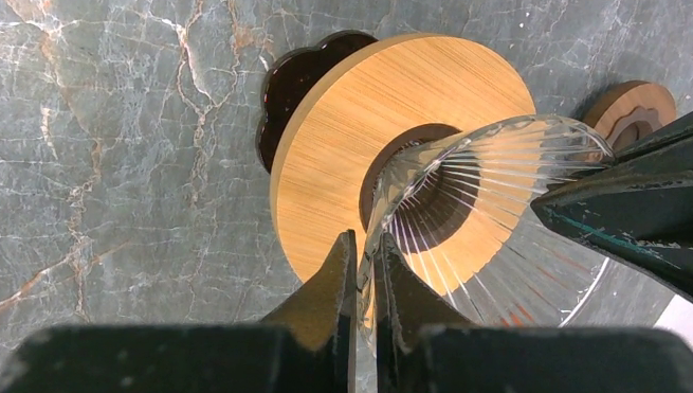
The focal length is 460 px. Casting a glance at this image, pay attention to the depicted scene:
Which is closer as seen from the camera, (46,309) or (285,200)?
(285,200)

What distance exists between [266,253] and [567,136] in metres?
0.190

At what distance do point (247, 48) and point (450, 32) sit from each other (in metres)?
0.118

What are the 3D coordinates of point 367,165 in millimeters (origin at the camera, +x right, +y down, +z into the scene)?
(8, -11, 168)

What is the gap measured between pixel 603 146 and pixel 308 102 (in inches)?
3.83

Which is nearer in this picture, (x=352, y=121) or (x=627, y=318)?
(x=352, y=121)

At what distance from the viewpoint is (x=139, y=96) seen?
0.715 ft

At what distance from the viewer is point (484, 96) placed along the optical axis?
17.4cm

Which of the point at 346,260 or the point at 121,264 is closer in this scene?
the point at 346,260

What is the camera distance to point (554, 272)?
0.605 ft

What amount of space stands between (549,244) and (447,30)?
0.143m

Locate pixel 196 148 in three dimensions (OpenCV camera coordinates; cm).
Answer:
(-7.7, -2.4, 23.9)

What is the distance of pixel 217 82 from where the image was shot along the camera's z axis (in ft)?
0.748

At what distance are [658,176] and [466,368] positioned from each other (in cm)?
10.5

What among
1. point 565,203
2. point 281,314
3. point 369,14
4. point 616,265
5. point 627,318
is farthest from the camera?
point 627,318

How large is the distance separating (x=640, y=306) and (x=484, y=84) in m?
0.463

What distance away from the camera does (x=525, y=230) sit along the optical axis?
189 mm

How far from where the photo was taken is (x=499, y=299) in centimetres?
19.8

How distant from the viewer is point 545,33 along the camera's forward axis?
0.290m

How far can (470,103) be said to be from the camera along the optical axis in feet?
0.568

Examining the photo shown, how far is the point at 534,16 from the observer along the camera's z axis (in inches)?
11.08

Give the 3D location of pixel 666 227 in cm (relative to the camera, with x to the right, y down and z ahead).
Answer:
(9.0, 0.9, 12.3)

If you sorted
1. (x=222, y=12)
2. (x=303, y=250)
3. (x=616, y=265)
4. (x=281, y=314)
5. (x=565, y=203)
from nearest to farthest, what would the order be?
(x=281, y=314) < (x=565, y=203) < (x=303, y=250) < (x=222, y=12) < (x=616, y=265)
